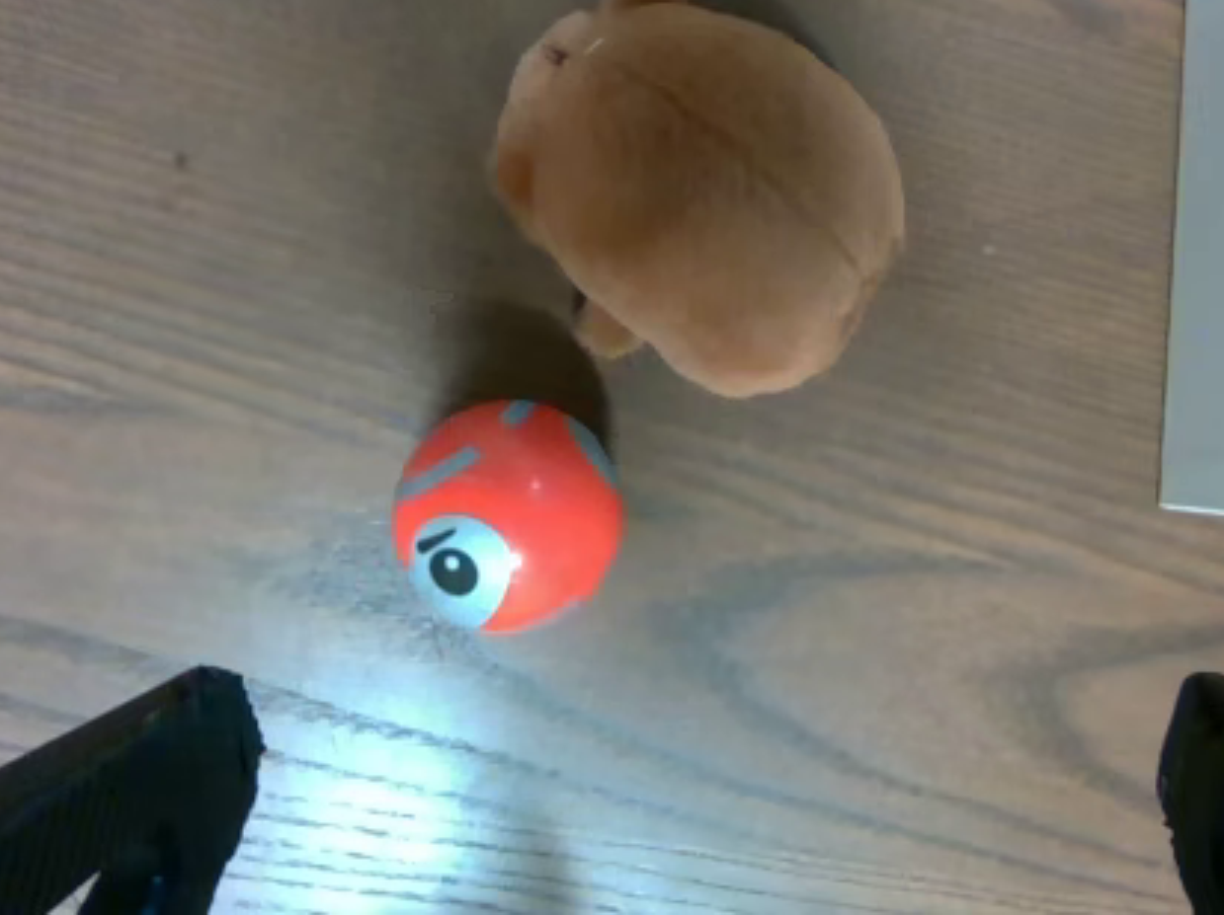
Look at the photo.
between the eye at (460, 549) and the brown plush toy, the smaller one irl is the eye.
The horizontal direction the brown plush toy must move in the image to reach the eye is left.
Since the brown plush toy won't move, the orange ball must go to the right in the image to meet it.
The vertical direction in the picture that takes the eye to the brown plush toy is up.
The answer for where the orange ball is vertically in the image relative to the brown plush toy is down.
